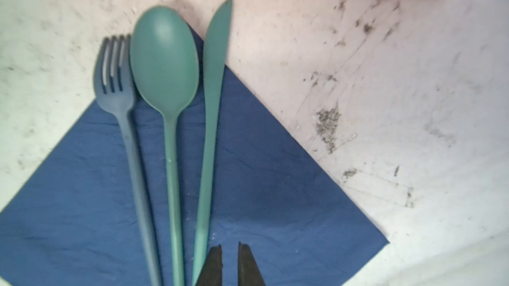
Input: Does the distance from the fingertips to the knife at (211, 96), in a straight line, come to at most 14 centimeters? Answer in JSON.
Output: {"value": true}
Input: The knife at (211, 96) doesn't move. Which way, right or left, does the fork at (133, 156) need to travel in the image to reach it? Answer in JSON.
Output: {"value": "right"}
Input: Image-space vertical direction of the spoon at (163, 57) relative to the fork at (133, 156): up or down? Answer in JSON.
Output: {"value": "up"}
